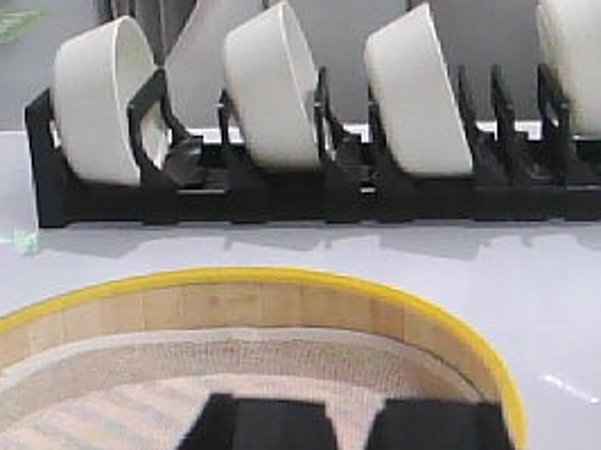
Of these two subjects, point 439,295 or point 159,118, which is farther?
point 159,118

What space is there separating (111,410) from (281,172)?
0.955ft

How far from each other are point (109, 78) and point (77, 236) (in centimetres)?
10.1

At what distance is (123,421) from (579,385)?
211 millimetres

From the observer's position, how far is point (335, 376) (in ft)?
1.546

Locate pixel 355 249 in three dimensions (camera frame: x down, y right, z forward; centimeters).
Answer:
(1.5, 3.4, 67.2)

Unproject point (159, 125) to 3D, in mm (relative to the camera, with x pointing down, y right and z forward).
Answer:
(-69, -98, 779)

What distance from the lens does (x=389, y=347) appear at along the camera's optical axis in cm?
46.7

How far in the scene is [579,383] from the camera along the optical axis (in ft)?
1.690

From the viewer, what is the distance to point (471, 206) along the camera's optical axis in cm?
69.6

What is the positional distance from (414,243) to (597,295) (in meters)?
0.123

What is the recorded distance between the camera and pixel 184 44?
37.92 inches

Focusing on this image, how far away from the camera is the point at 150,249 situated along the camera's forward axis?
68.4 centimetres

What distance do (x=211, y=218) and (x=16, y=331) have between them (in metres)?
0.269

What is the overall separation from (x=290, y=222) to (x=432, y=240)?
0.095 meters

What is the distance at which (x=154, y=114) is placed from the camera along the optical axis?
2.533 ft

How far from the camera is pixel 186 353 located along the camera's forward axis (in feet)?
1.619

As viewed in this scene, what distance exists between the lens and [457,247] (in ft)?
2.195

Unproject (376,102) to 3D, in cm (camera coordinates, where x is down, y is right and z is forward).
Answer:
(-7.7, 4.8, 69.4)
